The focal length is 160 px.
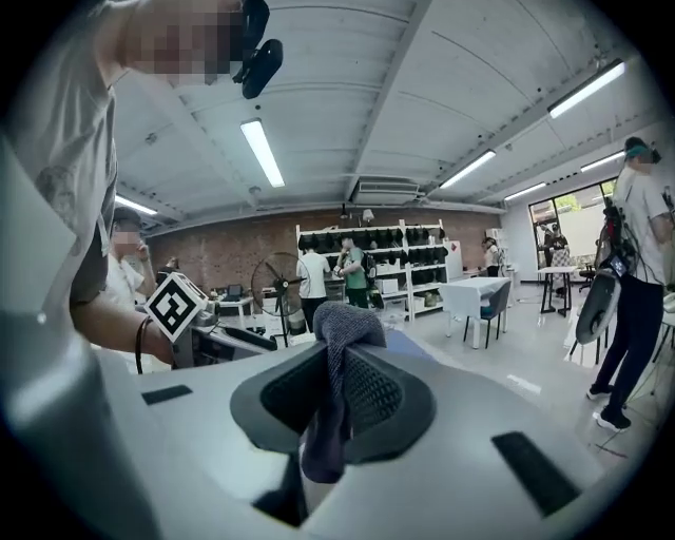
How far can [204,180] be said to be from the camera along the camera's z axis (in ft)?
6.914

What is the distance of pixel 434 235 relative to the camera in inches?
121.09

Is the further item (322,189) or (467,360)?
(322,189)

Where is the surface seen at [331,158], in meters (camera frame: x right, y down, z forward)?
(-0.108, -1.707, 2.270)

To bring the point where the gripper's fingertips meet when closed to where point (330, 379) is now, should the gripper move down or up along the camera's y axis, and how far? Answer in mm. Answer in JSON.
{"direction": "down", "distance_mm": 22}

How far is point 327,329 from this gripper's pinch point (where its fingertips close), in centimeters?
1.1

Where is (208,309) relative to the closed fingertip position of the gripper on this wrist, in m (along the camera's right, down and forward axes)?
(-0.181, 0.010, 0.083)

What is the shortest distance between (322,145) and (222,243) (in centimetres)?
303.0

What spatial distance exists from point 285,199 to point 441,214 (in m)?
3.885

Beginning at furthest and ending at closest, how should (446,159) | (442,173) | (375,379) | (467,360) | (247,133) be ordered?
(442,173), (446,159), (467,360), (247,133), (375,379)

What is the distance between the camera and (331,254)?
8.937 ft

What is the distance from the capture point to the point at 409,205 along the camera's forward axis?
3498 mm

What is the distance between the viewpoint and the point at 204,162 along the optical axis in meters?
1.708

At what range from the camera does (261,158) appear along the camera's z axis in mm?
1556

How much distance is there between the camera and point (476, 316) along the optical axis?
1.466 m

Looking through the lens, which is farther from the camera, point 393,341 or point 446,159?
point 446,159

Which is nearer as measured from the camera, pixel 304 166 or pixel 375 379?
pixel 375 379

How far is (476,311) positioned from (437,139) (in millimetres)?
2424

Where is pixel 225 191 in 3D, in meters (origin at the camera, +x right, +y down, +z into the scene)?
(-2.241, -1.477, 2.615)

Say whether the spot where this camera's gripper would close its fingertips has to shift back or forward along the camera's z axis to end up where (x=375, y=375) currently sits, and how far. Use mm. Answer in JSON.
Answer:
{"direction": "back", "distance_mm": 39}

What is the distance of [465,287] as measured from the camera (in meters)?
1.605

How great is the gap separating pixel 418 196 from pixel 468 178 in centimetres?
124.9

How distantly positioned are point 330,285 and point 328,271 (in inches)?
18.61

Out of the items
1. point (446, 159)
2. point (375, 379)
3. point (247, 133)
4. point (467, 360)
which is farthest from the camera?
point (446, 159)

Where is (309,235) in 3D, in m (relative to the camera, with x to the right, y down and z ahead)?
(-0.512, -0.537, 2.784)

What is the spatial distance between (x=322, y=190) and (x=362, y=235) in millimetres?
1406

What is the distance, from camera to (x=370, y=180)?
2726mm
